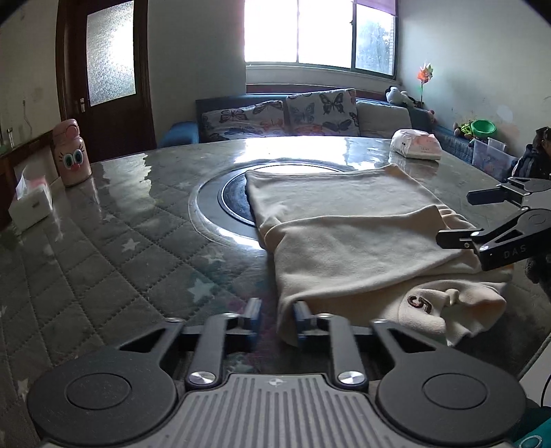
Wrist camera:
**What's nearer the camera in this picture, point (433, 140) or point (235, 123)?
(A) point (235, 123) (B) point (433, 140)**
B

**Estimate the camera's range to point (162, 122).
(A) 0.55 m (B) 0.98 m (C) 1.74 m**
C

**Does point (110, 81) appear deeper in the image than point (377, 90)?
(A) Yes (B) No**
B

